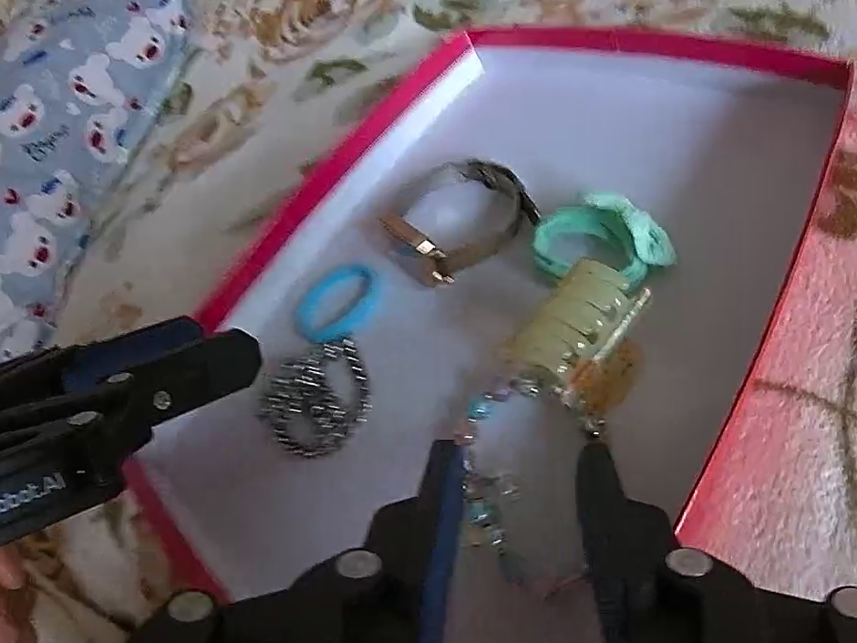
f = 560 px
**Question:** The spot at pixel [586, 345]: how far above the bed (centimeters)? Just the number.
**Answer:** 2.5

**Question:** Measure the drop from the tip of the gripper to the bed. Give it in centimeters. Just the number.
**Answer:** 3.8

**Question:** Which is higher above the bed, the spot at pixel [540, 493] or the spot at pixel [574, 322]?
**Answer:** spot at pixel [574, 322]

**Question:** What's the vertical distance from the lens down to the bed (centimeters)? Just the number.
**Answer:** 15.5

